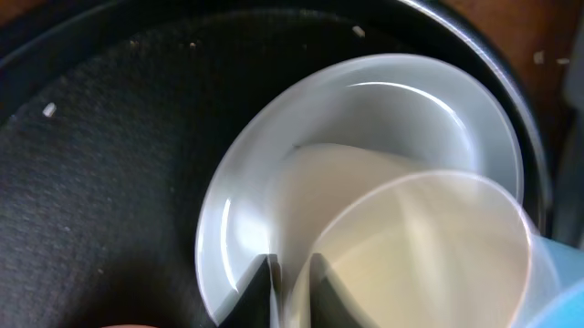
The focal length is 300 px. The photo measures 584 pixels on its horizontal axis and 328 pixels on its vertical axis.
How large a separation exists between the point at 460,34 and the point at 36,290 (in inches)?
9.31

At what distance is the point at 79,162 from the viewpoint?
0.421ft

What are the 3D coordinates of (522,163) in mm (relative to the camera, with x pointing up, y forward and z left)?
(1, 178, -140)

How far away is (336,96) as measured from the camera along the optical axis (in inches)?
5.57

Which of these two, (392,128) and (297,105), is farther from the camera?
(392,128)

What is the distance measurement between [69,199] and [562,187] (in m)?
0.294

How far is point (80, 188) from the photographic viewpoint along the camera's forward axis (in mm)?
131

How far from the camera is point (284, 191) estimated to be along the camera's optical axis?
15.0 cm

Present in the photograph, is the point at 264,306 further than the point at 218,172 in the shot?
No

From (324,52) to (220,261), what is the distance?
117mm

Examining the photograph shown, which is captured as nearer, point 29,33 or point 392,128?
point 29,33

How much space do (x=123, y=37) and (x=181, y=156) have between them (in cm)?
5.4

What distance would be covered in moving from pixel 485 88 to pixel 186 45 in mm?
148

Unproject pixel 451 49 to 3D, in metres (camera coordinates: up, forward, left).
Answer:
(0.059, 0.149, -0.081)

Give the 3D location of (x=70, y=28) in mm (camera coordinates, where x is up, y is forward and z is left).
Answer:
(49, 106, 80)

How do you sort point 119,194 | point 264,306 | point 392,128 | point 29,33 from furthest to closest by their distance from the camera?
1. point 392,128
2. point 119,194
3. point 29,33
4. point 264,306

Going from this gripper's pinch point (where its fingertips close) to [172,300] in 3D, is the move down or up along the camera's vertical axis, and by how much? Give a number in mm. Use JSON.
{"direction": "down", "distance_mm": 39}

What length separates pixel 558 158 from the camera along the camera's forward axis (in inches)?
8.16

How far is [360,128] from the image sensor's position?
0.511 feet

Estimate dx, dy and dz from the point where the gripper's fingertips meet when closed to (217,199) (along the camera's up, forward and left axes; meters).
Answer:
(0.017, 0.045, 0.034)

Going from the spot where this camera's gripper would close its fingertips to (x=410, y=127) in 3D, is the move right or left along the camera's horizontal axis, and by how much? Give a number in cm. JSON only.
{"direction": "right", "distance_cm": 6.5}

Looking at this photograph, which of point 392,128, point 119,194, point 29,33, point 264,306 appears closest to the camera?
point 264,306

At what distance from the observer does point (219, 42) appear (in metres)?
0.132

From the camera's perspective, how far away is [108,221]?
13.8 centimetres

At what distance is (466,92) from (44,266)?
22.0 cm

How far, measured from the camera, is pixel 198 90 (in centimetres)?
13.5

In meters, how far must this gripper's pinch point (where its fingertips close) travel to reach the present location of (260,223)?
0.062
